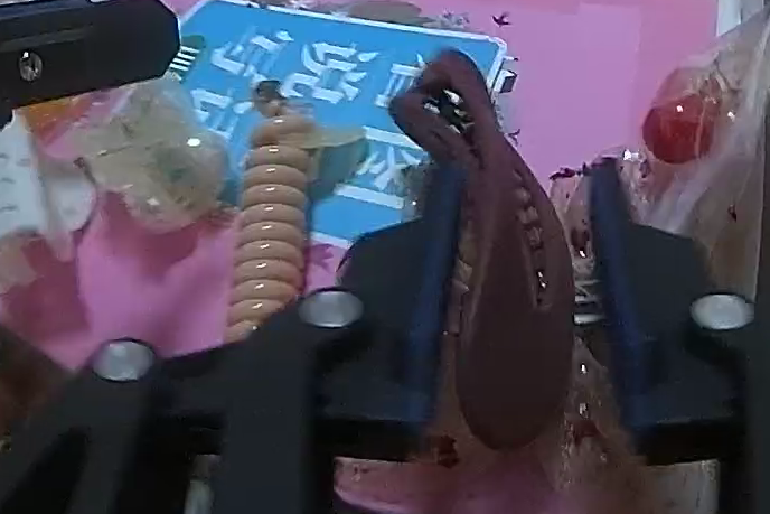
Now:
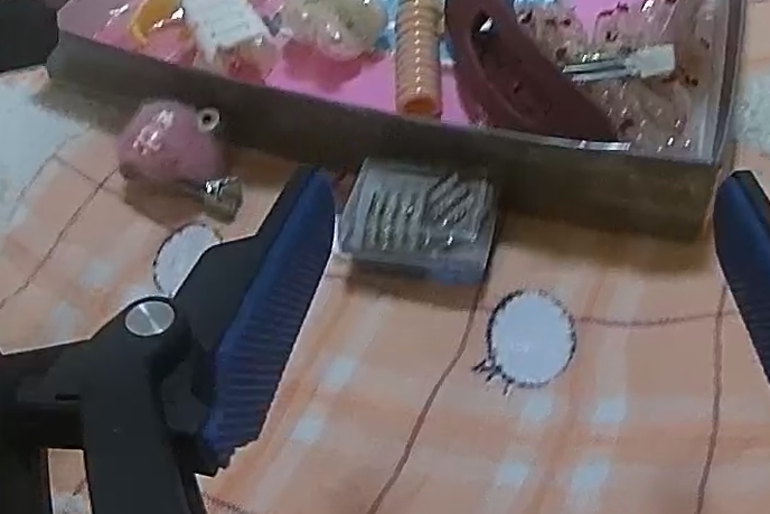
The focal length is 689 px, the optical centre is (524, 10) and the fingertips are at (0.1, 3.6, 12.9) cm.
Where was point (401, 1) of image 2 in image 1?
[252, 141]
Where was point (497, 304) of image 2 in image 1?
out of view
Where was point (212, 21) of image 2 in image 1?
out of view
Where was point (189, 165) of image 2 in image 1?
out of view
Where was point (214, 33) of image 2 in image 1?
out of view
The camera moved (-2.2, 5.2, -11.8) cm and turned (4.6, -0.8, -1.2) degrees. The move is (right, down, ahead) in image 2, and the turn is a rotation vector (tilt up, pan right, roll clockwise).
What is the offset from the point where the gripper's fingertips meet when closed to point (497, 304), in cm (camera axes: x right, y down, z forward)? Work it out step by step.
In image 1: out of view, so can't triangulate
Depth ≈ 19.0 cm
Right of the camera ≈ -0.8 cm
Down from the camera ≈ 8.7 cm
Offset = (right, down, depth) - fingertips = (-0.8, 8.7, 19.0) - (0.1, 3.6, 12.9) = (-0.9, 5.1, 6.1) cm
Would the fingertips close on that exact spot? no
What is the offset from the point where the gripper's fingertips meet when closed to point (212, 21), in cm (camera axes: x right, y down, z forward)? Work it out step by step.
In image 1: out of view, so can't triangulate
Depth ≈ 25.0 cm
Right of the camera ≈ -12.2 cm
Down from the camera ≈ 0.5 cm
Offset = (right, down, depth) - fingertips = (-12.2, 0.5, 25.0) - (0.1, 3.6, 12.9) = (-12.3, -3.1, 12.1) cm
Would the fingertips close on that exact spot? no
